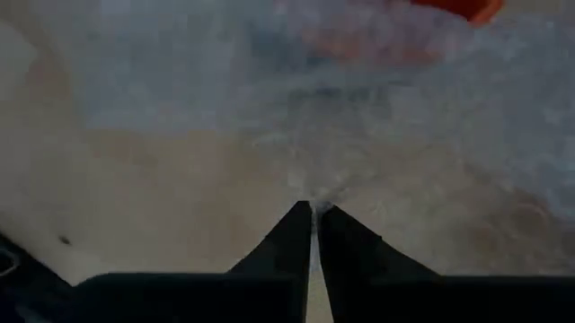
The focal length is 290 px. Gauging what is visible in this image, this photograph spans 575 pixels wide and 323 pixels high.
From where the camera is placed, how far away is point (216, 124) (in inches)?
7.71

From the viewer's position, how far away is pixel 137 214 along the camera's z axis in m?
0.205

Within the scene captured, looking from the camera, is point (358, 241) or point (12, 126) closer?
point (358, 241)

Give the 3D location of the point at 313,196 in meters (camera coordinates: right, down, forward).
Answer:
(0.017, 0.024, 0.202)

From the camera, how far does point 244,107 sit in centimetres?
19.4

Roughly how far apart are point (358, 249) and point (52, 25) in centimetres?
23.5

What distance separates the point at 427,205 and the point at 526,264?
0.088 metres

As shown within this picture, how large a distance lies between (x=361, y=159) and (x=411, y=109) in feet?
0.152

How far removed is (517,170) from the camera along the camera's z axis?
198 millimetres

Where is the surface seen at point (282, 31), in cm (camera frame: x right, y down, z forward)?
(-0.4, -8.4, 18.6)

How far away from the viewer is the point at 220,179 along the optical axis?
0.201m

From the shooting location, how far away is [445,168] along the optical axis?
0.651 feet

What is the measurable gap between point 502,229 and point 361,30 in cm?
17.1

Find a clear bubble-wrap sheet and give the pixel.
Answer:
(386, 170)

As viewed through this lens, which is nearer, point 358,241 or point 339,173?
point 358,241

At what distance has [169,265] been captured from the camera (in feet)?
0.690

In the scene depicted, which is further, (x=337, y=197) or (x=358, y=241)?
(x=337, y=197)

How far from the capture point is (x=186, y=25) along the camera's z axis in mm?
187
